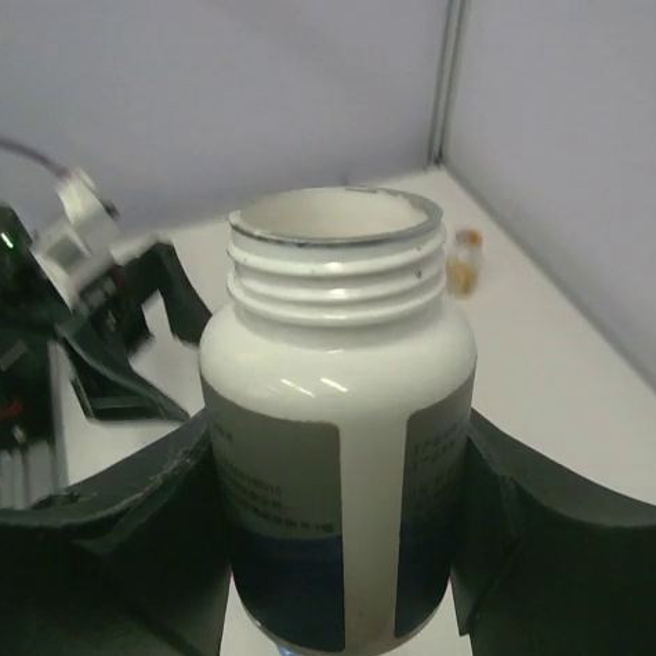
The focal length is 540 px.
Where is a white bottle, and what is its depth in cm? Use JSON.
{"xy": [340, 355], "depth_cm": 8.1}
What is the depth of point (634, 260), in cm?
67.8
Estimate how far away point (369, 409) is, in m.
0.079
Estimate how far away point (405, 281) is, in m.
0.080
